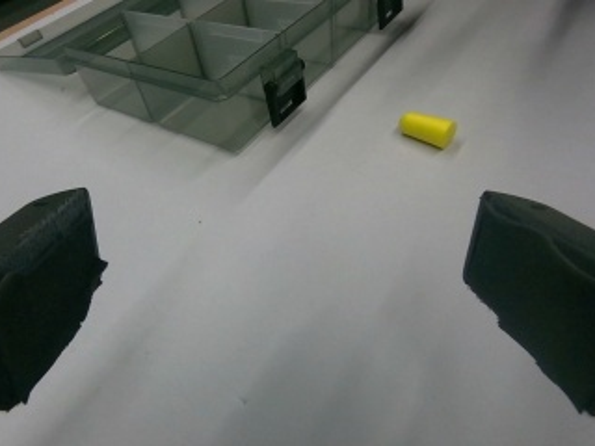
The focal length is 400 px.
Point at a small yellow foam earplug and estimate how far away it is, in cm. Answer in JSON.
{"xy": [430, 129], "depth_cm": 18.1}
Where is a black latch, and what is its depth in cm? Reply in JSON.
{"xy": [279, 73], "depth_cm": 19.3}
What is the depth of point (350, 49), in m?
0.258
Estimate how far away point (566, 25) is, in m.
0.238
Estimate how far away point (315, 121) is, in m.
0.215
